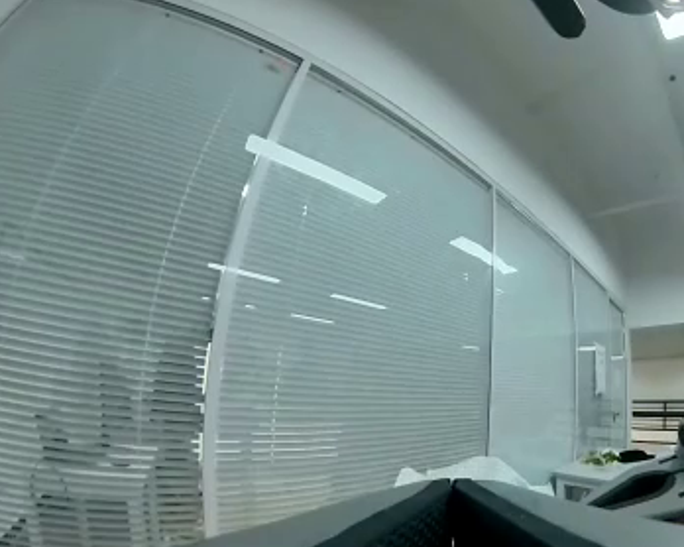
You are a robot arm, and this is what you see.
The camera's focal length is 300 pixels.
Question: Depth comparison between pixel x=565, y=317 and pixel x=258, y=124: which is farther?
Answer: That would be pixel x=565, y=317.

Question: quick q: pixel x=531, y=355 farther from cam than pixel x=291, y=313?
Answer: yes

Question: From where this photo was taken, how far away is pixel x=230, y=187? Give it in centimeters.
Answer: It's about 91.8 centimetres away.

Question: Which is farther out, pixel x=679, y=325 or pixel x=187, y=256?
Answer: Pixel x=679, y=325, it's more distant.

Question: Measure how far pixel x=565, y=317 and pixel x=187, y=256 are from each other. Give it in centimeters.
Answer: Looks like 227.8 centimetres.

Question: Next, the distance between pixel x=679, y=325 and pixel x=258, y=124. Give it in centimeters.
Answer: The distance is about 481.6 centimetres.

